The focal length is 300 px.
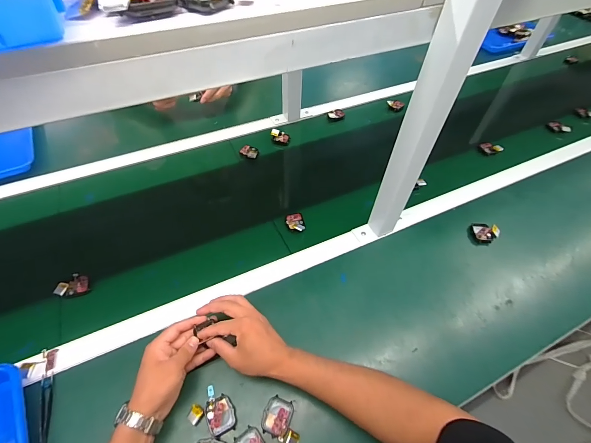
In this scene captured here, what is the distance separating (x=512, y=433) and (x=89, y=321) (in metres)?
1.247

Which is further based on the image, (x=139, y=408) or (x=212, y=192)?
(x=212, y=192)

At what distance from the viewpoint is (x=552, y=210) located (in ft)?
2.051

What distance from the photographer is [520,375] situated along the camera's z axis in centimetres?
103.8

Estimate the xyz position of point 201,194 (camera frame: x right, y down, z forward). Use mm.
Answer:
(-383, -112, 1241)

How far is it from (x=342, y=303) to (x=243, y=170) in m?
0.846

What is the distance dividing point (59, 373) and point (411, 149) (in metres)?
0.626

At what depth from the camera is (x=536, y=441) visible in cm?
95.5

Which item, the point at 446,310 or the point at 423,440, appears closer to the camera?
the point at 423,440

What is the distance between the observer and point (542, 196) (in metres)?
0.637

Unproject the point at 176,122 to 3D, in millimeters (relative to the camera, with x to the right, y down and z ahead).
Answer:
(-363, -303, 926)

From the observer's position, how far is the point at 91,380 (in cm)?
48.5

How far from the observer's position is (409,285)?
56.6cm

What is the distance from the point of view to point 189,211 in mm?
1243

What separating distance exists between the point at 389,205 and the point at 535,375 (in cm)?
99.6

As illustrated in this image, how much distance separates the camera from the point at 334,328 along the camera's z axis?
20.28 inches

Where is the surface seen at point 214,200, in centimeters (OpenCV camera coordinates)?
(-33.9, -8.7, 126.7)

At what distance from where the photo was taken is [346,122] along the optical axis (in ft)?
2.866

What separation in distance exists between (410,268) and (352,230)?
13.4cm

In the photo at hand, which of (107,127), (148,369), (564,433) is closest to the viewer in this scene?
(148,369)

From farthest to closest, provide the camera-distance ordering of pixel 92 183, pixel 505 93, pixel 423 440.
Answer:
1. pixel 505 93
2. pixel 92 183
3. pixel 423 440

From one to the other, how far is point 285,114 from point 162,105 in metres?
0.319

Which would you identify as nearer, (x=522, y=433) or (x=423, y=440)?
(x=423, y=440)
